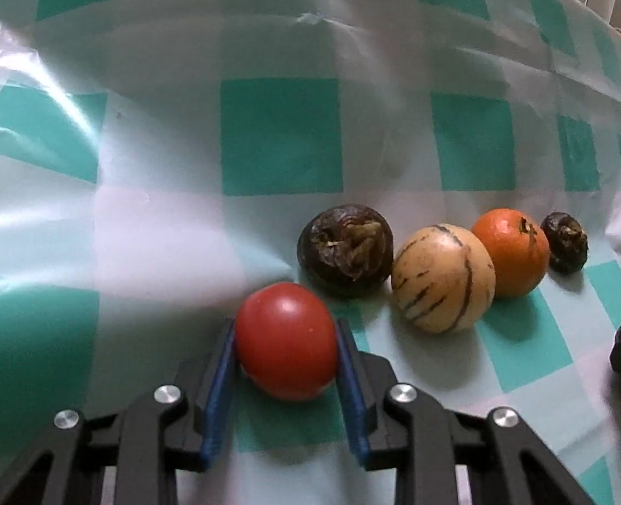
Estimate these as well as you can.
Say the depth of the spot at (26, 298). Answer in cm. 6.4 centimetres
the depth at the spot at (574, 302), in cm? 15.6 centimetres
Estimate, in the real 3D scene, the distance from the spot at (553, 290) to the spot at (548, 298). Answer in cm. 0.9 centimetres
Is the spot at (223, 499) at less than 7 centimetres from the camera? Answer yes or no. No
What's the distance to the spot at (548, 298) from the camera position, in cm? 15.5 centimetres
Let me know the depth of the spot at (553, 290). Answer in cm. 16.0 centimetres
